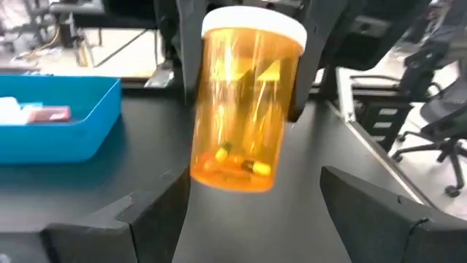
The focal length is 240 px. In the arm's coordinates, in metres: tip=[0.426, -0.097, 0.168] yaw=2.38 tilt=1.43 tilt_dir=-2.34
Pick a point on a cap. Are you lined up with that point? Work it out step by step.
Cap: pixel (254, 21)
Going straight down, the gripper lands at: (257, 175)
Gap right in the image: about -0.009 m
Gap up in the image: about 0.002 m
Image right, in the arm's axes = (cos(yaw), sin(yaw)) = (cos(2.38), sin(2.38)) = (-0.724, 0.690)
Image up, in the arm's axes = (-sin(yaw), cos(yaw)) = (-0.690, -0.724)
Move = gap right * image right + gap up * image up = -0.009 * (-0.724, 0.690) + 0.002 * (-0.690, -0.724) = (0.005, -0.008) m
Goal = tip + move = (0.426, -0.097) + (0.005, -0.008) = (0.431, -0.105) m
Distance to move = sqrt(0.005^2 + (-0.008)^2) = 0.009 m
Lined up (within 0.02 m)? 0.009 < 0.02, so yes
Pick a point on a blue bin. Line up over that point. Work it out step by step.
Blue bin: pixel (87, 139)
Going straight down, the gripper lands at: (257, 175)
Gap right in the image: about -0.209 m
Gap up in the image: about 0.196 m
Image right, in the arm's axes = (cos(yaw), sin(yaw)) = (cos(2.38), sin(2.38)) = (-0.724, 0.690)
Image up, in the arm's axes = (-sin(yaw), cos(yaw)) = (-0.690, -0.724)
Move = gap right * image right + gap up * image up = -0.209 * (-0.724, 0.690) + 0.196 * (-0.690, -0.724) = (0.016, -0.286) m
Goal = tip + move = (0.426, -0.097) + (0.016, -0.286) = (0.442, -0.383) m
Distance to move = sqrt(0.016^2 + (-0.286)^2) = 0.286 m
Lined up before the move (within 0.02 m)? 0.286 >= 0.02, so no
